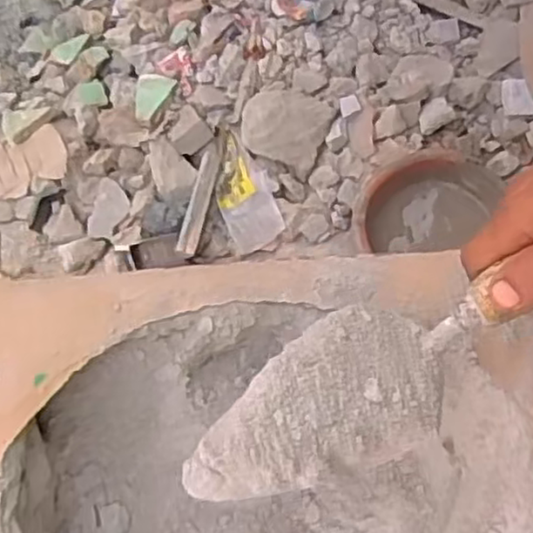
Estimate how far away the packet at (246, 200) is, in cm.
123.5
